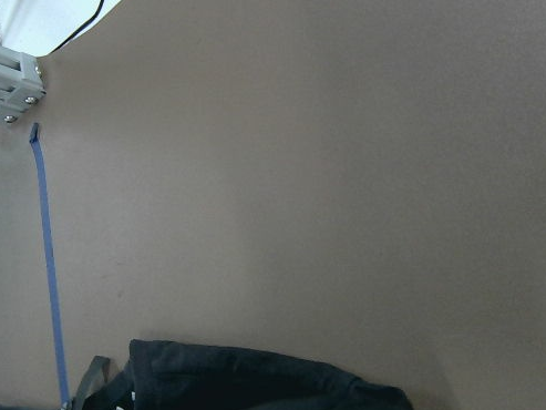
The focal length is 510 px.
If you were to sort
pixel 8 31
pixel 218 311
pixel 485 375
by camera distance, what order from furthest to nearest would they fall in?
pixel 8 31 > pixel 218 311 > pixel 485 375

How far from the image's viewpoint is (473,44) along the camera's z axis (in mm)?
226

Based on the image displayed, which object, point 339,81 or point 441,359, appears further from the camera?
point 339,81

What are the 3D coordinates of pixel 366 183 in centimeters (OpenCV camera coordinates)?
(4.5, -1.0, 24.7)

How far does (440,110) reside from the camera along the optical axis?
0.23 meters

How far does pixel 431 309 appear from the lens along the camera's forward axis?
0.22m

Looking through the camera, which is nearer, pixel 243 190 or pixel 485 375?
pixel 485 375

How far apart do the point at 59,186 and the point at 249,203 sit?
0.636 feet

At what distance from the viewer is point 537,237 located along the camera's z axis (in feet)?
0.66

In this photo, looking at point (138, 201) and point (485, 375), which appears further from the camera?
point (138, 201)

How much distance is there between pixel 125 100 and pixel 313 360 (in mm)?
228

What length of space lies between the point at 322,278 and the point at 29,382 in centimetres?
27.1

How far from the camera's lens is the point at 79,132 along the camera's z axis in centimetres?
39.4

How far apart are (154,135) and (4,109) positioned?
169mm

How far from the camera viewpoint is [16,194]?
439 mm

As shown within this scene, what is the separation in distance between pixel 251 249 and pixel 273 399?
77 mm

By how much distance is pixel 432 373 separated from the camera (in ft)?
0.71

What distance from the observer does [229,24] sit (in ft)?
1.03

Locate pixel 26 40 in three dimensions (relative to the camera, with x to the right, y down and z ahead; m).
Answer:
(-0.334, -0.222, 0.683)

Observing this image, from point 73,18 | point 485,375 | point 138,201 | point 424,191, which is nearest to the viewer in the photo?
point 485,375

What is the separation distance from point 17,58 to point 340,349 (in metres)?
0.34

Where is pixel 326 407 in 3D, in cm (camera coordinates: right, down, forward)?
(2.2, 8.4, 21.4)

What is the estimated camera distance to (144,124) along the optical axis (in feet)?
1.15
